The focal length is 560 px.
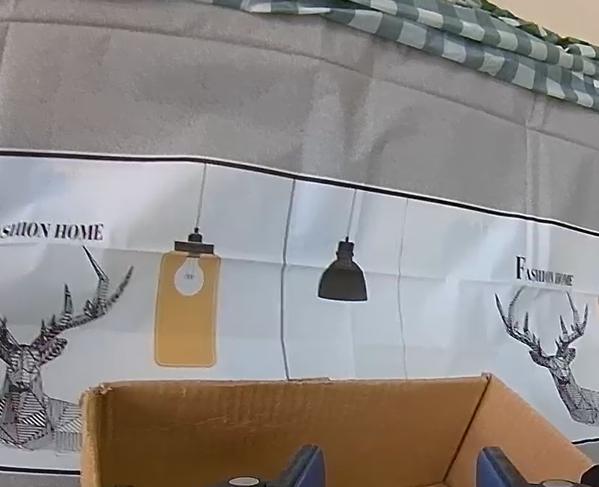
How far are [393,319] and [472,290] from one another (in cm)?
11.3

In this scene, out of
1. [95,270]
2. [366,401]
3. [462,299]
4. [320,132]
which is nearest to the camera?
[366,401]

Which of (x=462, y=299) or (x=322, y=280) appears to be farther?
(x=462, y=299)

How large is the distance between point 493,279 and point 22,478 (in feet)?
1.81

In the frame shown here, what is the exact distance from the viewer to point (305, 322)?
22.24 inches

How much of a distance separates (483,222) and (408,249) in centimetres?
11.1

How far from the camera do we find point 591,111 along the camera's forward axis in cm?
72.6

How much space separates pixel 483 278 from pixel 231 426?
1.407ft

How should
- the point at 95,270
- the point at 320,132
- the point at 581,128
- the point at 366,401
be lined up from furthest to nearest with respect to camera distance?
the point at 581,128
the point at 320,132
the point at 95,270
the point at 366,401

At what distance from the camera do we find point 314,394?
32.5cm

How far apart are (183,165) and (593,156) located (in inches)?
22.74

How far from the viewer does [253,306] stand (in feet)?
1.80

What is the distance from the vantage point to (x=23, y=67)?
461 millimetres

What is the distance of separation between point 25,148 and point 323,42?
31.5cm

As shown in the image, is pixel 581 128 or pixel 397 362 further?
pixel 581 128

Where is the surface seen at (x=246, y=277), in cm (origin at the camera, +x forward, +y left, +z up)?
(55.0, 5.3, -3.3)

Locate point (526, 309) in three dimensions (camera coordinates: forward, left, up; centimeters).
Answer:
(66.3, -28.8, -8.1)

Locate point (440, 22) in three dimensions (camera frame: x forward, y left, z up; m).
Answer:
(0.600, -0.152, 0.263)

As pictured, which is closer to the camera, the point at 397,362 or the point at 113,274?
the point at 113,274

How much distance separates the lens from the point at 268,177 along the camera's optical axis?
0.56 m

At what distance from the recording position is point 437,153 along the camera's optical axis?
0.63 m

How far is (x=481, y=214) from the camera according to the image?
0.65m

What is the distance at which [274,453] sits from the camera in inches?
12.99
